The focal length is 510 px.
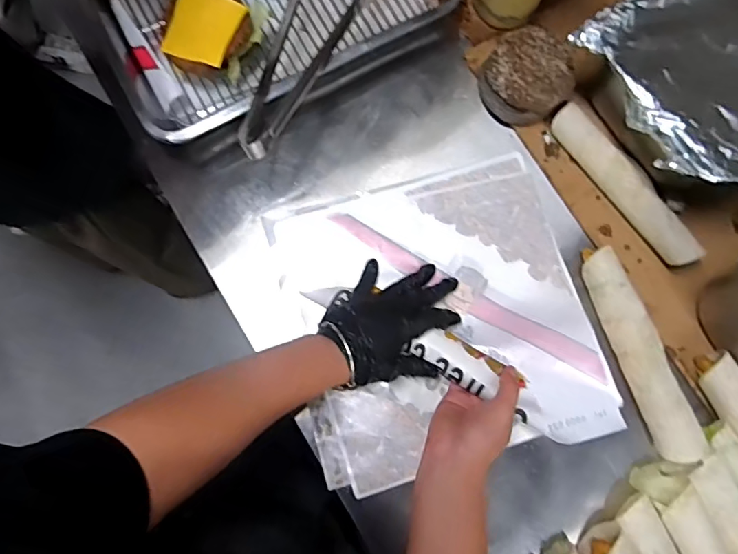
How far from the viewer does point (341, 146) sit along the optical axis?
1.941 ft

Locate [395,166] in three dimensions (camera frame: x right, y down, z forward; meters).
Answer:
(0.030, -0.125, 0.582)

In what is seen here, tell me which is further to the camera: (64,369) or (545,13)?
(64,369)

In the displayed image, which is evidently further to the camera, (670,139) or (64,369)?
(64,369)

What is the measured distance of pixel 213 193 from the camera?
1.897ft

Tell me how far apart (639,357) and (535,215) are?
18.3 centimetres

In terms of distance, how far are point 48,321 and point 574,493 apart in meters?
1.382

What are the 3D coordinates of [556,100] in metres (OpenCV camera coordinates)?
(0.202, -0.189, 0.547)

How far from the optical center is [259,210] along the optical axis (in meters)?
0.571

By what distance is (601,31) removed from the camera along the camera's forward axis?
0.496m

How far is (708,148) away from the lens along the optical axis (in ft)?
1.525

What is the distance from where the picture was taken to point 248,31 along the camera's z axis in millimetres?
558

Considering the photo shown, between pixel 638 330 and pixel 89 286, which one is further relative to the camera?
pixel 89 286

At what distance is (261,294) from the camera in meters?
0.551

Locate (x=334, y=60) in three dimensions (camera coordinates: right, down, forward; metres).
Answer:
(-0.037, -0.235, 0.561)

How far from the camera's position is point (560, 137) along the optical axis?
565mm

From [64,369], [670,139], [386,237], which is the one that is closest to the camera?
[670,139]

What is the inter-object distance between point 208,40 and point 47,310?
3.728 ft

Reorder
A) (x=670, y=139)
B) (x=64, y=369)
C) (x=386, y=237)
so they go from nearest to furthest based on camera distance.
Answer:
(x=670, y=139) < (x=386, y=237) < (x=64, y=369)

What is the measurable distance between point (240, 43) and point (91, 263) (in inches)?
42.07

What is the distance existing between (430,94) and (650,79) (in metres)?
0.230

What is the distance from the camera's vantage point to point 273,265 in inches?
21.98

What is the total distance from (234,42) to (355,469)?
46.3 cm
